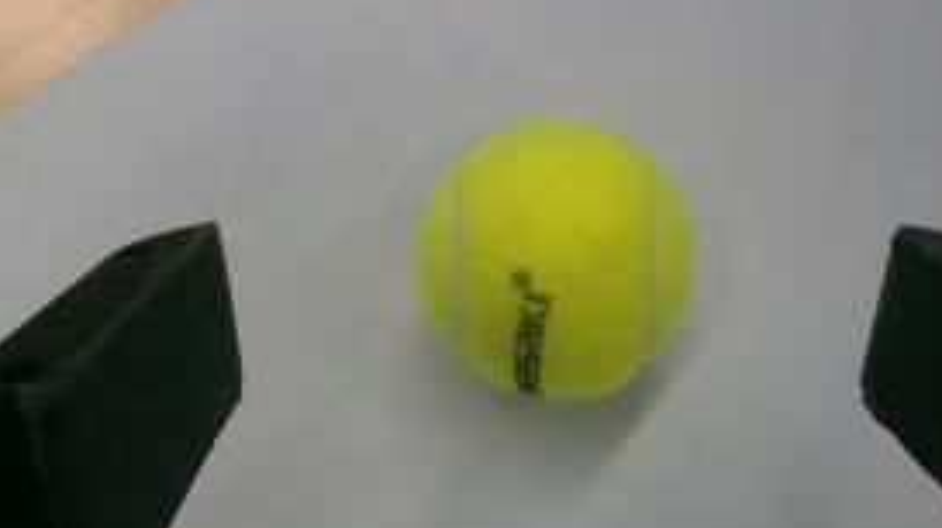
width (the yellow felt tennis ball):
0.062m
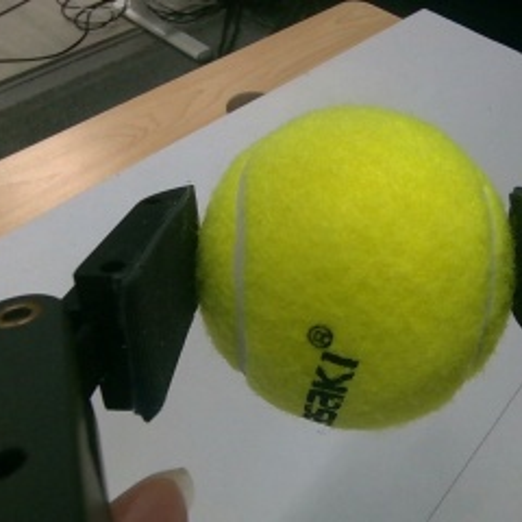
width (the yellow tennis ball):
0.066m
